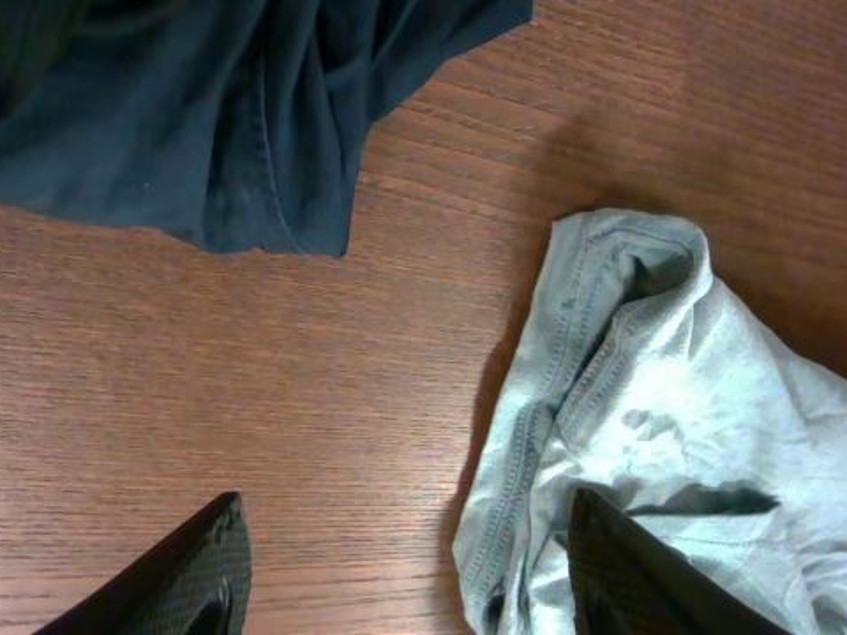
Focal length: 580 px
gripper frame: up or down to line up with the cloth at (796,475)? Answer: You'd move down.
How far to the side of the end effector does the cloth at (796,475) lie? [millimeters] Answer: About 149 millimeters right.
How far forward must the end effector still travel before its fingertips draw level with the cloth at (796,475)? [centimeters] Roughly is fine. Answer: Estimated 10 centimeters.
